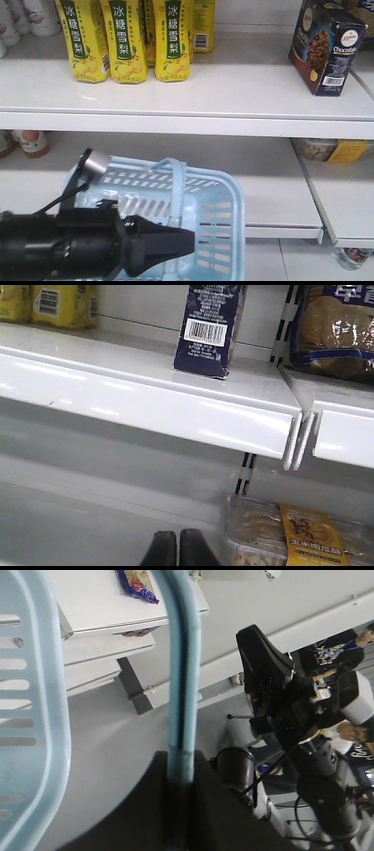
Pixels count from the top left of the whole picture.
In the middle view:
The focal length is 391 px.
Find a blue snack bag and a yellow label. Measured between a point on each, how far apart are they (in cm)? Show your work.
Blue snack bag: pixel (360, 332), depth ≈ 43.6 cm
Yellow label: pixel (311, 557), depth ≈ 47.5 cm
Difference across the image ≈ 26.1 cm
Depth difference = 47.5 − 43.6 = 3.9 cm
Straight-line distance = √(difference across the image² + depth difference²) = √(26.1² + 3.9²) = 26.4 cm
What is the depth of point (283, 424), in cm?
24.5
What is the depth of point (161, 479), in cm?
65.5
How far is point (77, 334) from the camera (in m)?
0.449
